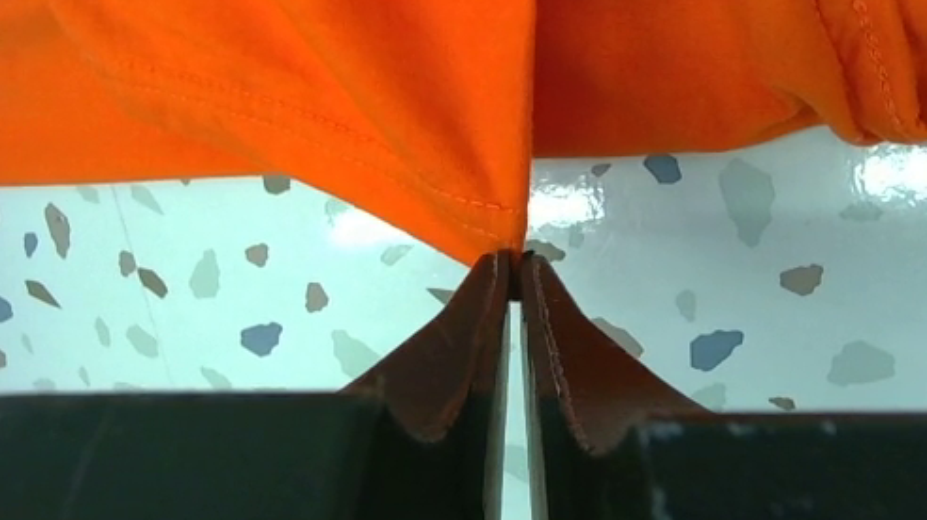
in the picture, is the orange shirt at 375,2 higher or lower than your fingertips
higher
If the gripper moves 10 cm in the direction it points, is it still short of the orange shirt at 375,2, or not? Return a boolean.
false
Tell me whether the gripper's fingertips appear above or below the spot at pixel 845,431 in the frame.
above
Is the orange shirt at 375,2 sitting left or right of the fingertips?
left
